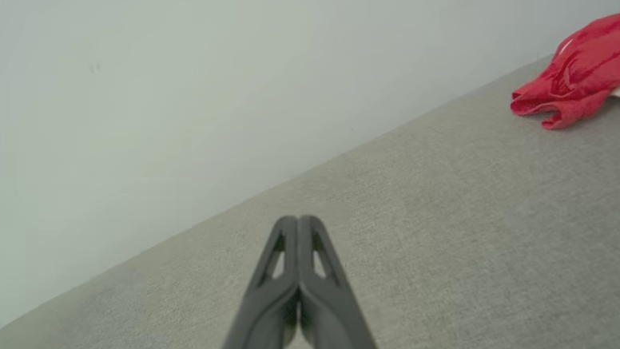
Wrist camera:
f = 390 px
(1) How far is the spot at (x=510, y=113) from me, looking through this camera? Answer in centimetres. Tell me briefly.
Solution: Close to 39.0 centimetres.
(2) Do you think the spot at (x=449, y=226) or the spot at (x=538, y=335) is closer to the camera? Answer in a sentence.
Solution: It looks like the spot at (x=538, y=335) is nearer.
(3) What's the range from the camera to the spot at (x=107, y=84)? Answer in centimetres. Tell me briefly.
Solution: 63.8 centimetres from the camera.
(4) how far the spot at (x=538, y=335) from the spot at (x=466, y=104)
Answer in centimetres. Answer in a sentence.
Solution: It comes to 31.1 centimetres.
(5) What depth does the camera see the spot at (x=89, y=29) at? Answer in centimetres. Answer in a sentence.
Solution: I'd estimate 60.3 centimetres.
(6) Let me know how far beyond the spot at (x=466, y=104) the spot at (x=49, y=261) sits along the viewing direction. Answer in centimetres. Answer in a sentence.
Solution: The gap is 33.3 centimetres.
